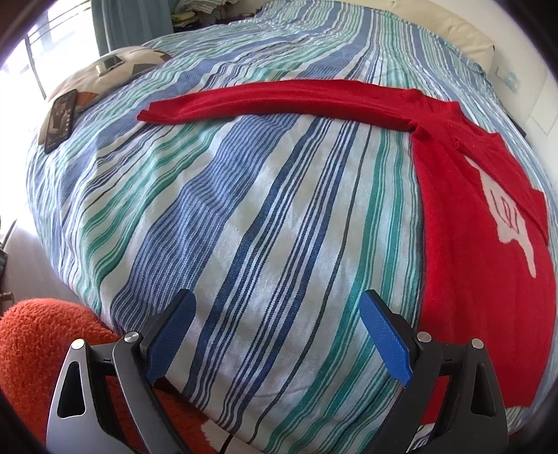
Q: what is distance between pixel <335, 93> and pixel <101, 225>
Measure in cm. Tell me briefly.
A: Pixel <335, 93> and pixel <101, 225> sit about 30.0cm from each other.
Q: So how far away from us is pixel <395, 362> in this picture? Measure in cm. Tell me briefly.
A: Pixel <395, 362> is at a depth of 6.5cm.
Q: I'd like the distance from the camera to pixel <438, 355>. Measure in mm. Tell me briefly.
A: Pixel <438, 355> appears at a camera distance of 51mm.
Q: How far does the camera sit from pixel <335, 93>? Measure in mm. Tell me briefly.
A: The depth of pixel <335, 93> is 232mm.
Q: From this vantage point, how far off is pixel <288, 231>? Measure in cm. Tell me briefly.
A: The distance from the camera to pixel <288, 231> is 13.9cm.
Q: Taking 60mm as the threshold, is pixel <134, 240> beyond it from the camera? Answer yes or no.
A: Yes
